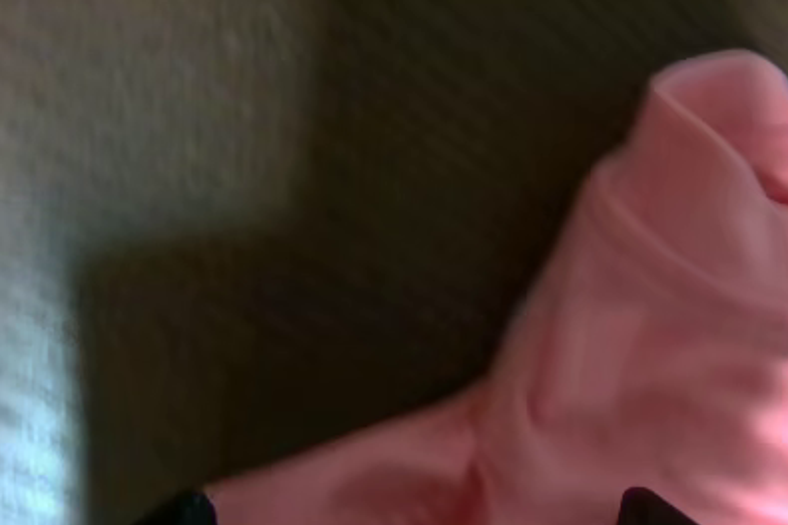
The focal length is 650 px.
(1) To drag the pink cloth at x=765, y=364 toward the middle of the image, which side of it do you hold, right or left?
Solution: left
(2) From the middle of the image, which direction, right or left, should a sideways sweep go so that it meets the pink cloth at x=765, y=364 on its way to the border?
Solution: right
